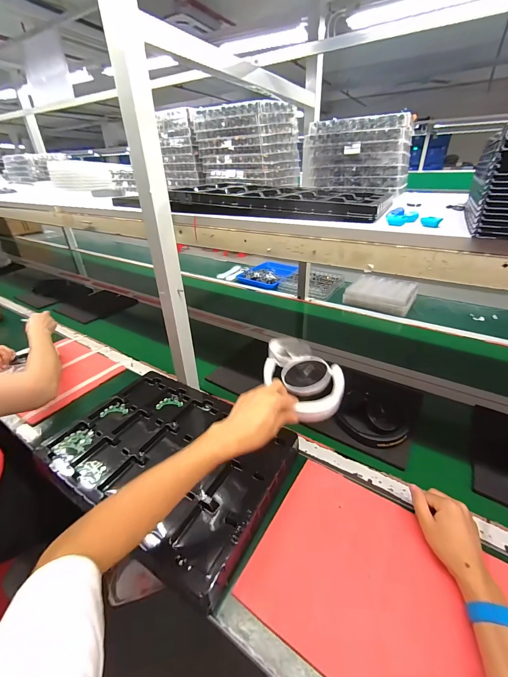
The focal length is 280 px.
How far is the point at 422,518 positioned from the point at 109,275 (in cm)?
269.8

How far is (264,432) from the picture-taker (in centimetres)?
44.2

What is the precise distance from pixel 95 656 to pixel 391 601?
370 millimetres

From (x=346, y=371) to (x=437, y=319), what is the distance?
0.723 metres

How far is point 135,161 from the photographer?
0.507m

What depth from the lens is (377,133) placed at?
0.680 metres

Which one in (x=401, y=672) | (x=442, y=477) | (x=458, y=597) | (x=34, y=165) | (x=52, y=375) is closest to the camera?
(x=401, y=672)

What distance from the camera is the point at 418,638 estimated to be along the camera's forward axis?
14.63 inches

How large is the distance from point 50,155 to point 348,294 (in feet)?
6.355

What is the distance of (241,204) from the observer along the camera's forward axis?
0.505 meters

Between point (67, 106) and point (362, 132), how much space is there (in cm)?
118.9

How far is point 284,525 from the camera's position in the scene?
0.508 m

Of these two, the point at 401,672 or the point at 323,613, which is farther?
the point at 323,613

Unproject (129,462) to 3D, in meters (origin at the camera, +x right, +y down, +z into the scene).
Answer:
(-0.242, 0.239, 0.576)

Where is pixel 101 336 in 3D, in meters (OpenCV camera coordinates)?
(-0.627, -0.013, 1.192)

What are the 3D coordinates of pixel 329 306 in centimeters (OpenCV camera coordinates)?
(33.5, -14.6, 124.1)

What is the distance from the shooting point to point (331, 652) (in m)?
0.380

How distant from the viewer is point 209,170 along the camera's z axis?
3.172ft

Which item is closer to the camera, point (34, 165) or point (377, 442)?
point (377, 442)

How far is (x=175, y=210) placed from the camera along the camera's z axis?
1.879 ft

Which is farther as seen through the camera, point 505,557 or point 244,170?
point 244,170

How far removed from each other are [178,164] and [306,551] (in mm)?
1168

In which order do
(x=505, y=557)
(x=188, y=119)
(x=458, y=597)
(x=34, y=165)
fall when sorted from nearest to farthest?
(x=458, y=597) < (x=505, y=557) < (x=188, y=119) < (x=34, y=165)
